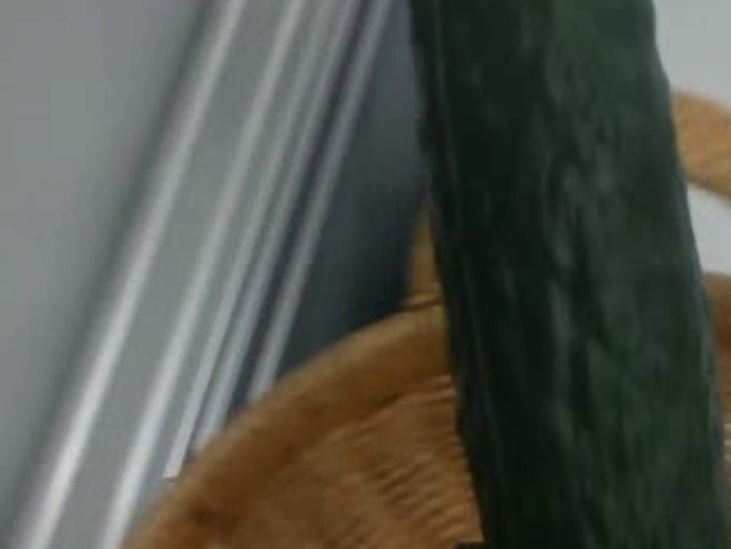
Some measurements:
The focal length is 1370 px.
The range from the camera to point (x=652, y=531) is 13.6 cm.
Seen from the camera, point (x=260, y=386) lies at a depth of 53.9 cm.
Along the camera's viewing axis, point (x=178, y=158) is 56.8 cm out.
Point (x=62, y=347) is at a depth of 52.9 cm.
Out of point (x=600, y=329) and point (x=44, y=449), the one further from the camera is point (x=44, y=449).
